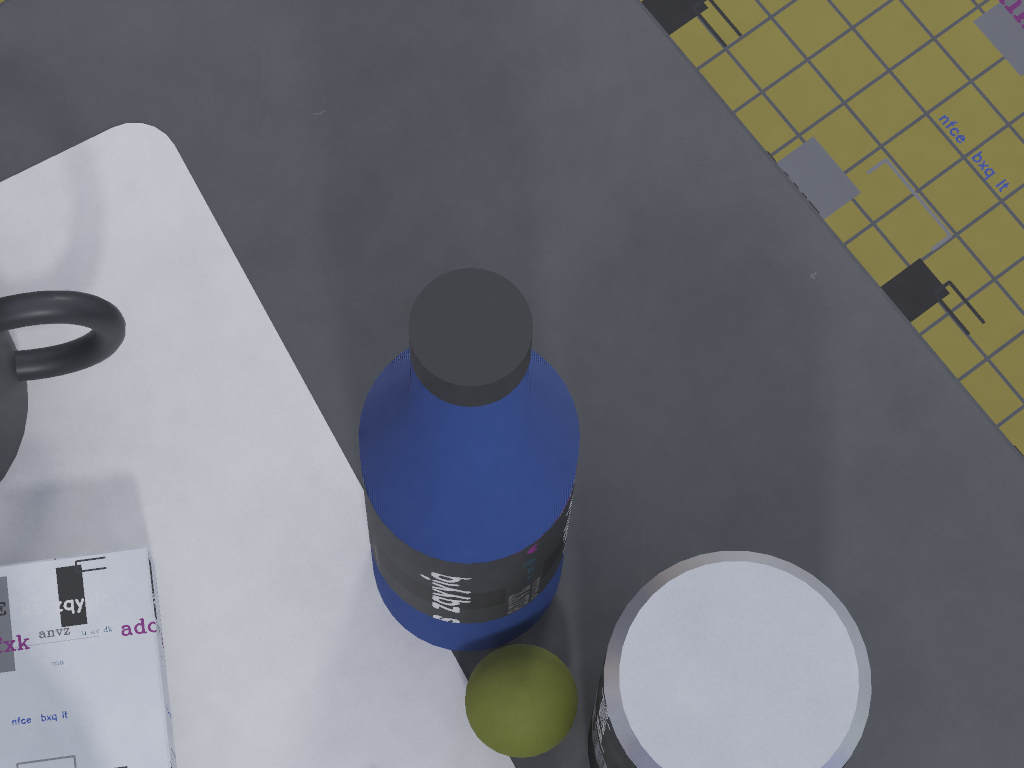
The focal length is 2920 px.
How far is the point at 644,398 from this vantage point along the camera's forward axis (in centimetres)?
94.0

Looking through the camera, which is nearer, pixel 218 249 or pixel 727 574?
pixel 727 574

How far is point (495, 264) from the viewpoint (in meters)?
0.953

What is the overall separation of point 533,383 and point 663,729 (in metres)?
0.108

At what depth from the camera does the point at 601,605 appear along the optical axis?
0.920 m

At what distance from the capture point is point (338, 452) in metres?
0.932

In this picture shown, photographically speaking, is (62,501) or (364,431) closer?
(364,431)

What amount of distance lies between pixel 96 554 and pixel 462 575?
0.137m

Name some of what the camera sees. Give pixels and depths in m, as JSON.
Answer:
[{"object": "ball", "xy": [521, 700], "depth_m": 0.875}]

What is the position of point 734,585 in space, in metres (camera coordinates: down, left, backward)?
(0.056, -0.062, -0.809)

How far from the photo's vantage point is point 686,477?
93.3cm

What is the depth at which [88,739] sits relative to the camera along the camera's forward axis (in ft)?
2.880

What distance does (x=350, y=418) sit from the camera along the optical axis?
937 millimetres

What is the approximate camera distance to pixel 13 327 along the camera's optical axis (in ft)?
2.847

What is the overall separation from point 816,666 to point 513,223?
0.218 meters

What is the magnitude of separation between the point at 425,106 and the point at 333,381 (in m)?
0.100

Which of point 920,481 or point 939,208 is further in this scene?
point 939,208

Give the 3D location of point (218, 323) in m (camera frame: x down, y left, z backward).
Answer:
(-0.020, 0.095, -0.945)
